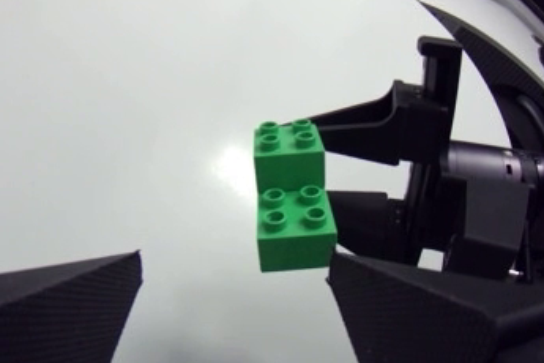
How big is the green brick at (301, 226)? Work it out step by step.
Actual size ≈ 3.1 cm
Edges: (257, 231), (334, 224)
Size in pixels = √((334 − 257)² + (231 − 224)²) = 77 px
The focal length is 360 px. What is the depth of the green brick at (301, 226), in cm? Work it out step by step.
Distance = focal length × actual size ÷ size in pixels = 360 × 3.1 ÷ 77 = 14.5 cm
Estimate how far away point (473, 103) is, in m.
0.598
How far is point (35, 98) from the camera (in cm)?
36.3
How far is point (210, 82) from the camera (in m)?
0.436
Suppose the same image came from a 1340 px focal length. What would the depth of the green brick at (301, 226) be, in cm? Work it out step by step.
Distance = focal length × actual size ÷ size in pixels = 1340 × 3.1 ÷ 77 = 53.9 cm
